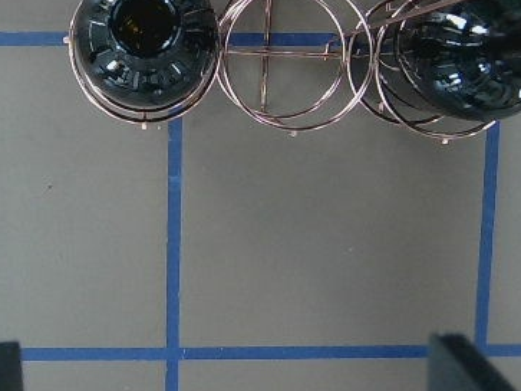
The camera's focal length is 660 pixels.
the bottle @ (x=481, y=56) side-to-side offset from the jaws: right by 13.2 cm
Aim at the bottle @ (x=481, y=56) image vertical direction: up
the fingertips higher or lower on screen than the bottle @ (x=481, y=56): lower
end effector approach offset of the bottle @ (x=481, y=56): 15.6 cm
